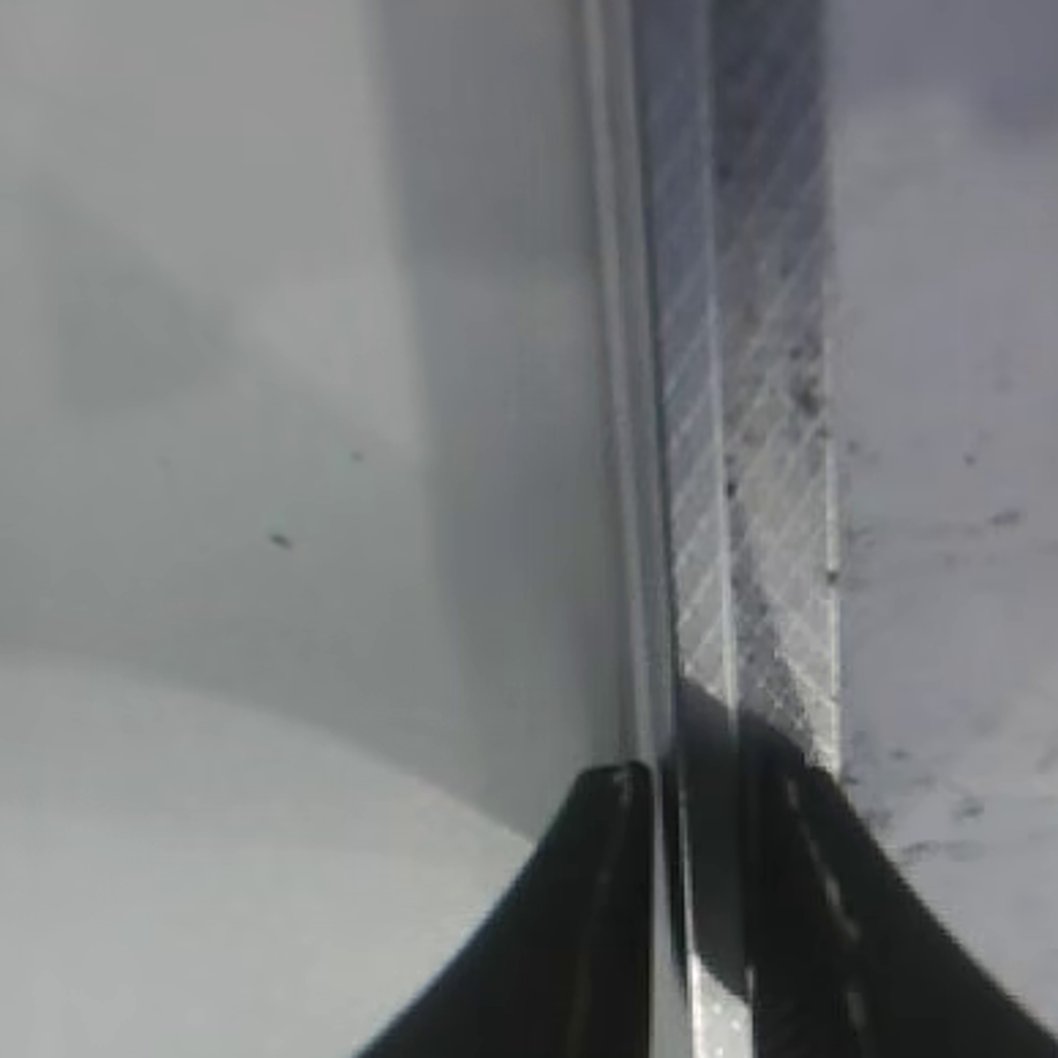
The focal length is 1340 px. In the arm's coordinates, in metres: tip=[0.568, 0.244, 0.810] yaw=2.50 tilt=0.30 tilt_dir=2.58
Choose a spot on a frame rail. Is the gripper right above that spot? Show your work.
Frame rail: at (734, 394)
Going straight down, the gripper lands at: (707, 903)
Error right in the image ~ 0.003 m
Error up in the image ~ 0.046 m
Image right, in the arm's axes = (cos(yaw), sin(yaw)) = (cos(2.50), sin(2.50)) = (-0.801, 0.598)
Image up, in the arm's axes = (-sin(yaw), cos(yaw)) = (-0.598, -0.801)
Move = error right * image right + error up * image up = 0.003 * (-0.801, 0.598) + 0.046 * (-0.598, -0.801) = (-0.030, -0.035) m
Target = tip + move = (0.568, 0.244) + (-0.030, -0.035) = (0.538, 0.209) m
Length of the move = sqrt((-0.030)**2 + (-0.035)**2) = 0.046 m
Lined up (within 0.02 m)? 0.046 >= 0.02, so no
